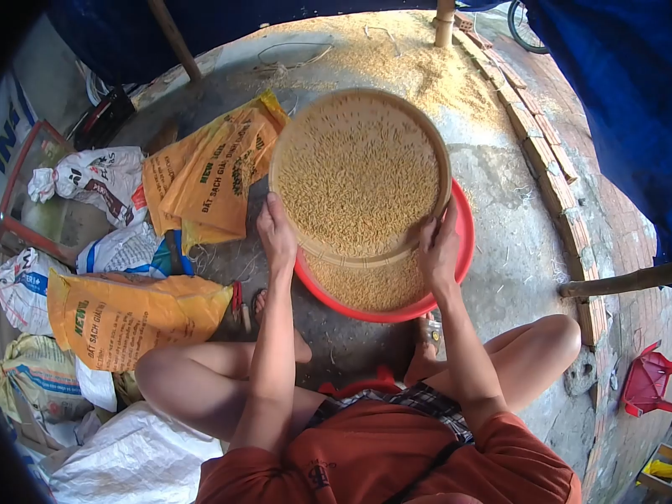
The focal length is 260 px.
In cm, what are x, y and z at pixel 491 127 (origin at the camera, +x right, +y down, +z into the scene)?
(62.6, -51.5, 82.5)

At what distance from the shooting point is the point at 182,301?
1.813 ft

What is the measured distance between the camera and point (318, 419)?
0.38 meters

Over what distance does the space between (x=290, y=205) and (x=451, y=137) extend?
744mm

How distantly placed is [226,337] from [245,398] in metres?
0.40

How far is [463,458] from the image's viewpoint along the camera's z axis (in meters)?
0.19

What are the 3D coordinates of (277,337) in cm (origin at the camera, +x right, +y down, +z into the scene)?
(-8.8, 12.6, 36.0)

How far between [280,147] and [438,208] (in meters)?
0.26

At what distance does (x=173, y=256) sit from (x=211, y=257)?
16.3 centimetres

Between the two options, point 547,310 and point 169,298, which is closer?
point 169,298

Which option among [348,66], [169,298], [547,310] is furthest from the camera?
[348,66]

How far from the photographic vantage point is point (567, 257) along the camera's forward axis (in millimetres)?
655

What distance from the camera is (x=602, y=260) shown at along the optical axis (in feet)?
2.11

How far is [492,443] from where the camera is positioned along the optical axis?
194 millimetres

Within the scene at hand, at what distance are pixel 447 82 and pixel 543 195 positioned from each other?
24.41 inches

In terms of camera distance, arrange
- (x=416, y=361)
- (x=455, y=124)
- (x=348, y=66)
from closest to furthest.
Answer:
(x=416, y=361) → (x=455, y=124) → (x=348, y=66)

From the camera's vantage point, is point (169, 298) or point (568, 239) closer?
point (169, 298)

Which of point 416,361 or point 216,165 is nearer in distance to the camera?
point 416,361

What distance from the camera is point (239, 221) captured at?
70.9 cm

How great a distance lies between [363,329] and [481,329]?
0.35 meters

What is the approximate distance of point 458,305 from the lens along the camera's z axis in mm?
347

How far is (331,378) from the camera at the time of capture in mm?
643

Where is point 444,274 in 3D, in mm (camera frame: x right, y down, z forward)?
(157, 33, 350)
